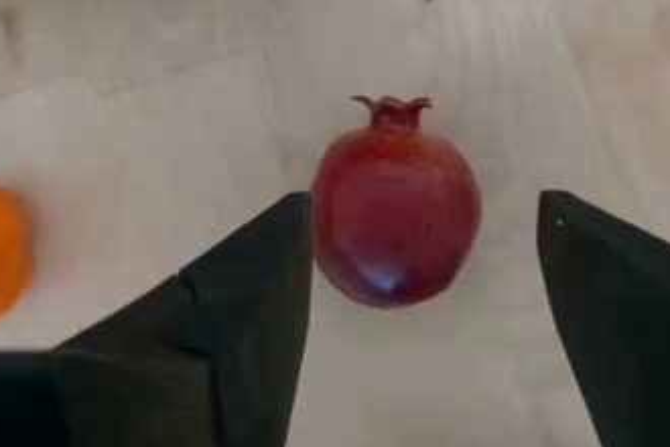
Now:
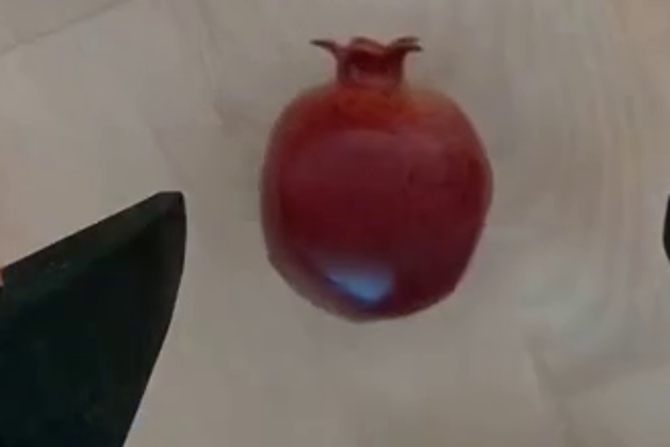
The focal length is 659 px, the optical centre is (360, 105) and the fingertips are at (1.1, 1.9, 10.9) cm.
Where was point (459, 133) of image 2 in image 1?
[457, 166]
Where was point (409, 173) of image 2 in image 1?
[420, 195]
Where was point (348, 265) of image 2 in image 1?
[372, 262]
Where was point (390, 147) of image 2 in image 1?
[407, 176]
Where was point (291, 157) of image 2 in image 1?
[334, 181]
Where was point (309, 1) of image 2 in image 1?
[351, 65]
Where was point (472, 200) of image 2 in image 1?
[465, 217]
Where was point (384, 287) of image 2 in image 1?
[396, 280]
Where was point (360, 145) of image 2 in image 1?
[385, 173]
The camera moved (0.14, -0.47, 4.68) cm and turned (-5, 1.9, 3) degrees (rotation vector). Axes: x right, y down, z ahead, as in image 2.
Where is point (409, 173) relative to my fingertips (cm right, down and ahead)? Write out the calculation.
In image 1: (420, 195)
Lens distortion: small
Corrected for the turn = (420, 195) rotated by (5, -1.9, -3) degrees = (401, 134)
Disparity in y = 134 − 173 = -39 px
Pixels from centre = 134 − 105 = 29 px
Depth = (focal length × move down − pixels from centre × move ahead) / disparity = (659 × (-0.47) − 29 × 4.68) / (-39) = (-309.73 − 135.72) / (-39) = -445.45 / (-39) = 11.4 cm
Right of the camera = (x − centre x) × depth / focal length = (409 − 360) × 11.4 / 659 = 0.8 cm
Down from the camera = (y − centre y) × depth / focal length = (173 − 105) × 11.4 / 659 = 1.2 cm
Offset = (right, down, depth) − fingertips = (0.8, 1.2, 11.4) − (1.1, 1.9, 10.9) = (-0.3, -0.7, 0.5) cm
Between the fingers? maybe
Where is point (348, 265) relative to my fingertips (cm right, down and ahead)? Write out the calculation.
In image 1: (372, 262)
Lens distortion: small
Corrected for the turn = (372, 262) rotated by (5, -1.9, -3) degrees = (357, 202)
Disparity in y = 202 − 265 = -63 px
Pixels from centre = 202 − 105 = 97 px
Depth = (focal length × move down − pixels from centre × move ahead) / disparity = (659 × (-0.47) − 97 × 4.68) / (-63) = (-309.73 − 453.96) / (-63) = -763.69 / (-63) = 12.1 cm
Right of the camera = (x − centre x) × depth / focal length = (348 − 360) × 12.1 / 659 = -0.2 cm
Down from the camera = (y − centre y) × depth / focal length = (265 − 105) × 12.1 / 659 = 2.9 cm
Offset = (right, down, depth) − fingertips = (-0.2, 2.9, 12.1) − (1.1, 1.9, 10.9) = (-1.3, 1.0, 1.2) cm
Between the fingers? maybe
